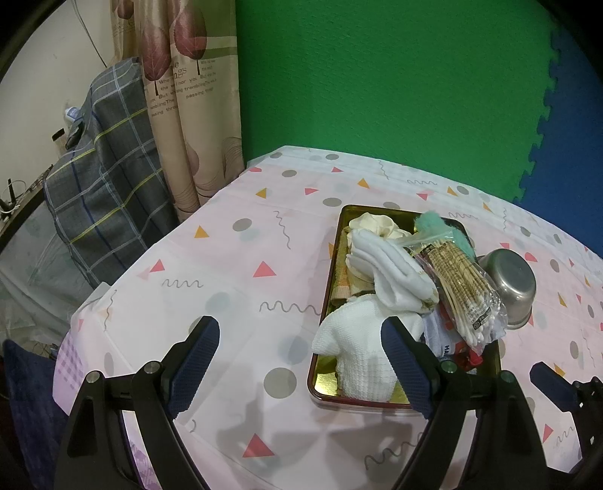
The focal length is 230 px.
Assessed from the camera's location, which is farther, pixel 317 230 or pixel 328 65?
pixel 328 65

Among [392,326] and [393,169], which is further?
[393,169]

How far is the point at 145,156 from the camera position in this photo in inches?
22.33

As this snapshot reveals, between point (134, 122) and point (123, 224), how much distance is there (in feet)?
1.038

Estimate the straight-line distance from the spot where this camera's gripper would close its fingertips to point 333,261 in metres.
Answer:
0.112

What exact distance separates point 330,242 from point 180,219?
0.440 metres

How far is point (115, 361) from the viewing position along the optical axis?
198 millimetres

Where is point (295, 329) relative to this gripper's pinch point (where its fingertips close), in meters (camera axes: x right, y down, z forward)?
(-0.005, 0.042, 0.104)

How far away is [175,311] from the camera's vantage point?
253mm

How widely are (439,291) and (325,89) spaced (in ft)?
1.667

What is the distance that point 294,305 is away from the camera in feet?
0.837

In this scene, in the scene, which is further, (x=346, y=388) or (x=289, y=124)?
(x=289, y=124)

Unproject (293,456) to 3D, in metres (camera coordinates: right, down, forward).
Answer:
(-0.006, 0.175, 0.147)

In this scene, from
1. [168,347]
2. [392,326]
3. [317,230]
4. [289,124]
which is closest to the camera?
[392,326]

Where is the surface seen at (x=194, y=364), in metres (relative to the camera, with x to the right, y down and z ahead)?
(-0.043, 0.044, 0.080)

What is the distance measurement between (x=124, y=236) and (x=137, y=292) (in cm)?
40.7

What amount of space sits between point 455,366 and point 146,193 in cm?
81.1

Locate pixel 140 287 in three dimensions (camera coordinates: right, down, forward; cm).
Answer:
(-23.4, 4.5, 27.9)

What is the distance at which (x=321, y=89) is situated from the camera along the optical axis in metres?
0.451

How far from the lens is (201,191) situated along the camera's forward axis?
0.493m

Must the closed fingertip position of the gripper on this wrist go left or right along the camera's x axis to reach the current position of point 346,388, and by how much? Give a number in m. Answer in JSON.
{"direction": "right", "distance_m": 0.037}

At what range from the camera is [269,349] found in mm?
222

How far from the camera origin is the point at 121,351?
20.8 centimetres

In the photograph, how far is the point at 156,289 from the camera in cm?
27.8

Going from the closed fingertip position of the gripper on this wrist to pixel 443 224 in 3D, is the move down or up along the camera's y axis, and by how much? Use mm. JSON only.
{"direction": "up", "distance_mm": 72}

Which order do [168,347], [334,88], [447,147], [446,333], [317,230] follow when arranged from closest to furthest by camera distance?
1. [446,333]
2. [168,347]
3. [317,230]
4. [447,147]
5. [334,88]

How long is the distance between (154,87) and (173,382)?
0.515 metres
